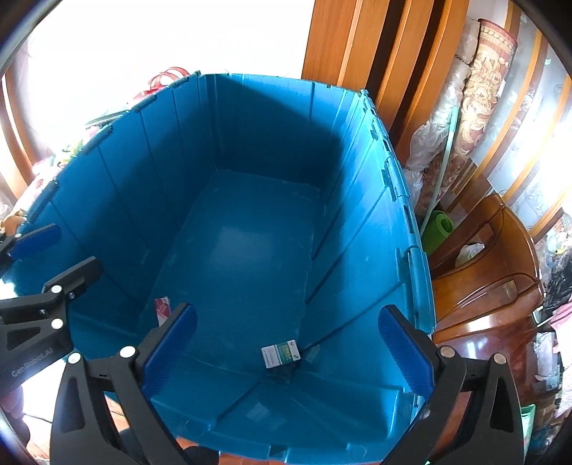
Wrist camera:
> Which one is more distant from the lens: the blue bin near [361, 250] or the spot at [245, 104]? Answer in a sentence.
Measured from the camera, the farther of the blue bin near [361, 250] and the spot at [245, 104] is the spot at [245, 104].
> Which one is more distant from the lens: the spot at [263, 122] or the spot at [224, 289]? Answer in a sentence.
Measured from the camera, the farther of the spot at [263, 122] and the spot at [224, 289] is the spot at [263, 122].
> Which one is more distant from the lens: the spot at [177, 181] or the spot at [442, 186]? Answer in a sentence.
Measured from the camera, the farther of the spot at [177, 181] and the spot at [442, 186] is the spot at [442, 186].
> Which one is more distant from the lens: the spot at [428, 291] or the spot at [163, 237]? Answer in a sentence.
Measured from the camera, the farther of the spot at [428, 291] and the spot at [163, 237] is the spot at [163, 237].
> Distance of the blue bin near [361, 250] relative to the spot at [163, 237]? Answer in a sentence.
Going straight from the spot at [163, 237] to the blue bin near [361, 250] covers 39.2 centimetres.
> Checking: how far is the spot at [442, 186] from the spot at [428, 291]? Answer in a sentence.
The direct distance between the spot at [442, 186] and the spot at [428, 291] works out to 100.3 centimetres.
